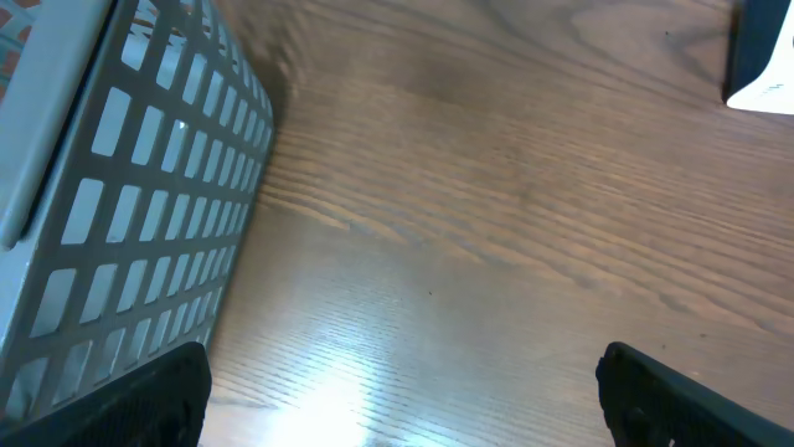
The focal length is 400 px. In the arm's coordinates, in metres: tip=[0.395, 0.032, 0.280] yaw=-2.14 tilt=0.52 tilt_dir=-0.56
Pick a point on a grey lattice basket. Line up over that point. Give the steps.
Grey lattice basket: pixel (137, 112)
Where the gripper would land: (397, 279)
Gap right in the image ≈ -0.111 m
Gap up in the image ≈ 0.084 m
Image right, in the arm's axes = (cos(yaw), sin(yaw)) = (cos(-2.14), sin(-2.14)) = (-0.539, -0.842)
Image up, in the arm's axes = (-sin(yaw), cos(yaw)) = (0.842, -0.539)
Move = gap right * image right + gap up * image up = -0.111 * (-0.539, -0.842) + 0.084 * (0.842, -0.539) = (0.131, 0.048) m
New position = tip + move = (0.395, 0.032) + (0.131, 0.048) = (0.526, 0.080) m
Length of the move = sqrt(0.131^2 + 0.048^2) = 0.140 m
Lined up already (within 0.02 m)? 0.140 >= 0.02, so no
